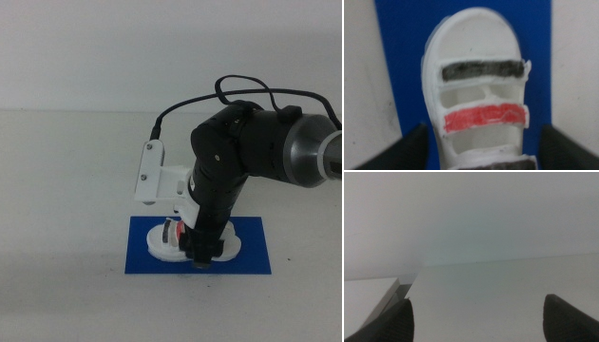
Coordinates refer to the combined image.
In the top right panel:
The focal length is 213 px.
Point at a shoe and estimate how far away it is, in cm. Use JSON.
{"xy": [476, 47], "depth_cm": 11.8}
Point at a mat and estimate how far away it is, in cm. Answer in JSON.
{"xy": [401, 56], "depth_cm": 12.9}
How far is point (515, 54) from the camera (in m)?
0.121
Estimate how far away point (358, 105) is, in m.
0.132
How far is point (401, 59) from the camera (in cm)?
13.0
